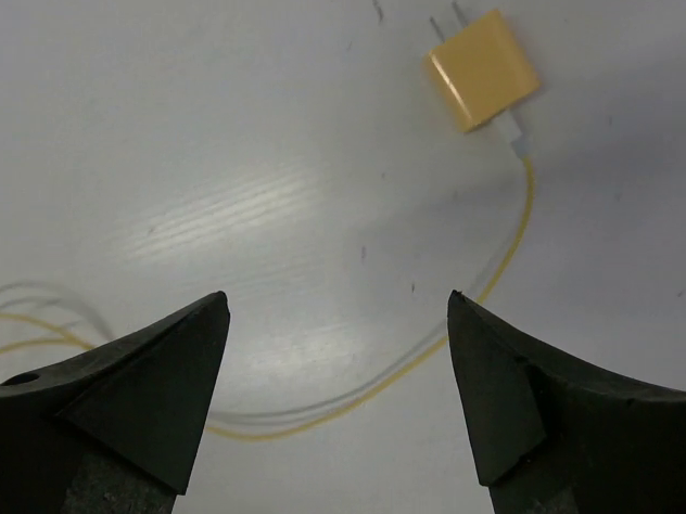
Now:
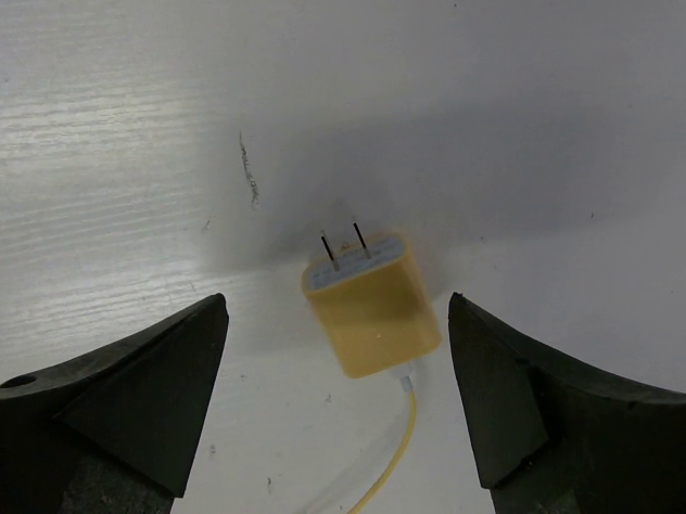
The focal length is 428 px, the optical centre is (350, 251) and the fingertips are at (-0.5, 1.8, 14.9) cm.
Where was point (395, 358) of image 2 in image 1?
[505, 100]
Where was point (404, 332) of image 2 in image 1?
[506, 75]
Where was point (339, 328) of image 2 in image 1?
[451, 80]
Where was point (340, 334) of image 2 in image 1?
[453, 85]
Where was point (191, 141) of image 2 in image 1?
out of view
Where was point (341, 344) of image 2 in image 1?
[456, 94]
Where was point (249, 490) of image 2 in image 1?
[396, 298]
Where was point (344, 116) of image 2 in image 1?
out of view
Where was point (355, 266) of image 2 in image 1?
[456, 34]
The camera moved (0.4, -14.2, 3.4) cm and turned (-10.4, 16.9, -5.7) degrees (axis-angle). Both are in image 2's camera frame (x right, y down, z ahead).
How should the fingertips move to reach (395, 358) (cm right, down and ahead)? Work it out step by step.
In image 1: (505, 100)
Lens distortion: small
Corrected for the turn = (505, 100) rotated by (10.4, -16.9, 5.7) degrees = (397, 30)
Parallax in y = 30 - 358 = -328 px
Pixels from centre = 30 - 251 = -221 px
Depth = (focal length · move down - pixels from centre · move ahead) / parallax = (428 · (-14.2) - (-221) · 3.4) / (-328) = (-6077.6 - (-751.4)) / (-328) = -5326.2 / (-328) = 16.2 cm
Right of the camera = (x - centre x) · depth / focal length = (395 - 350) · 16.2 / 428 = 1.7 cm
Down from the camera = (y - centre y) · depth / focal length = (358 - 251) · 16.2 / 428 = 4.0 cm
From the fingertips = (right, down, depth) - fingertips = (1.7, 4.0, 16.2) - (-0.5, 1.8, 14.9) = (2.2, 2.2, 1.3) cm
Would the fingertips close on that exact spot? no
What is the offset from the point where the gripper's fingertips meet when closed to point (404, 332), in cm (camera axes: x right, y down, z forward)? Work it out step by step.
In image 1: (506, 75)
Lens distortion: small
Corrected for the turn = (506, 75) rotated by (10.4, -16.9, 5.7) degrees = (402, 3)
Parallax in y = 3 - 332 = -329 px
Pixels from centre = 3 - 251 = -248 px
Depth = (focal length · move down - pixels from centre · move ahead) / parallax = (428 · (-14.2) - (-248) · 3.4) / (-329) = (-6077.6 - (-843.2)) / (-329) = -5234.4 / (-329) = 15.9 cm
Right of the camera = (x - centre x) · depth / focal length = (404 - 350) · 15.9 / 428 = 2.0 cm
Down from the camera = (y - centre y) · depth / focal length = (332 - 251) · 15.9 / 428 = 3.0 cm
From the fingertips = (right, down, depth) - fingertips = (2.0, 3.0, 15.9) - (-0.5, 1.8, 14.9) = (2.5, 1.2, 1.0) cm
Would the fingertips close on that exact spot? maybe
